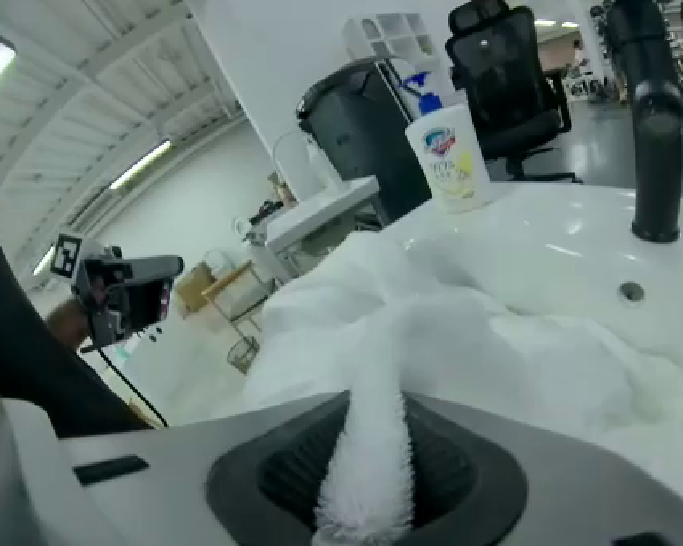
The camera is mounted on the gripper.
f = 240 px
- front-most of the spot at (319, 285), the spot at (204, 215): spot at (319, 285)
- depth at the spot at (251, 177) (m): 4.71
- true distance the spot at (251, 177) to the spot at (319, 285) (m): 5.13
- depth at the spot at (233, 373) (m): 1.89
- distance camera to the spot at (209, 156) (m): 4.34
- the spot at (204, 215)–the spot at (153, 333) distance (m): 2.87
